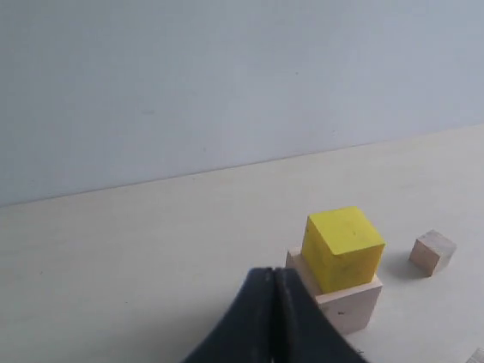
How wide do my fingers need to spread to hold the yellow cube @ (341,249)?
A: 193 millimetres
B: 88 millimetres
B: 88 millimetres
I'd like to know which is nearer the camera: the medium grainy wood cube @ (432,253) or the yellow cube @ (341,249).
A: the medium grainy wood cube
B: the yellow cube
B: the yellow cube
